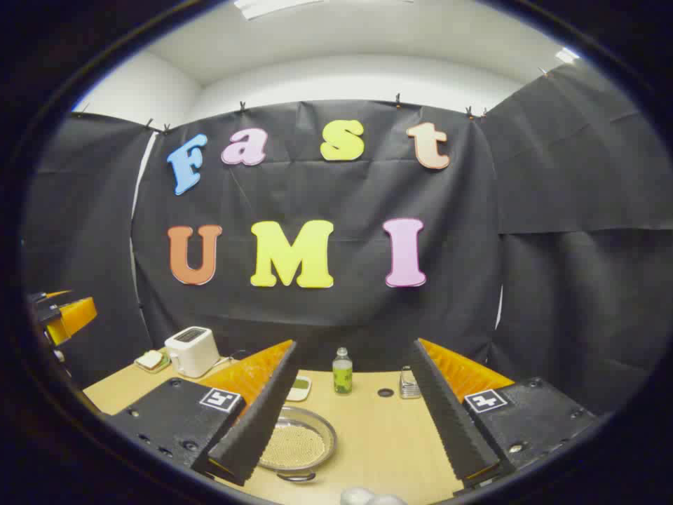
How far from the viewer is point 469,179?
0.81 m

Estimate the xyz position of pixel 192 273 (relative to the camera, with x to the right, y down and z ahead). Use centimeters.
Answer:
(-65.6, 10.4, 86.6)

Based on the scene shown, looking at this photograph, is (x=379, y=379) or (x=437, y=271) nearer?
(x=379, y=379)

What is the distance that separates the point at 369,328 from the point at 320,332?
19.9 centimetres

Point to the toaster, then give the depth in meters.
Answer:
(192,351), 0.603 meters

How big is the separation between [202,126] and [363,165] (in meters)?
0.94

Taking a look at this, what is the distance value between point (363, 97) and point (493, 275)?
45.80 inches

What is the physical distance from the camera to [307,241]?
89.6 centimetres

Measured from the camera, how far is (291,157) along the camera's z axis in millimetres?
909

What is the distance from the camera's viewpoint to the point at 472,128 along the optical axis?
795mm

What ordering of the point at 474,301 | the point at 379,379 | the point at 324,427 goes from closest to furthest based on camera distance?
the point at 324,427 → the point at 379,379 → the point at 474,301

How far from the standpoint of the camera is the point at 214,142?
907 mm

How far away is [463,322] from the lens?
0.80 metres

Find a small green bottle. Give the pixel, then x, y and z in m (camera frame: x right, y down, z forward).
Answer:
(343, 372), at (0.013, 0.398, 0.575)

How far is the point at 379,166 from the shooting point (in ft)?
2.83

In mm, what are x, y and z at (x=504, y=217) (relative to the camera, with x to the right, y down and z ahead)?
(709, -179, 751)

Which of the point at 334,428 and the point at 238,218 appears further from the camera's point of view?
the point at 238,218

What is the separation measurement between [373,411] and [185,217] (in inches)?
44.45

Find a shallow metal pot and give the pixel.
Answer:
[297,442]

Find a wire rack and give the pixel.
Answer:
[409, 384]

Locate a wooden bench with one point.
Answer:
[387, 438]

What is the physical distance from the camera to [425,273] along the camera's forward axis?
839 millimetres
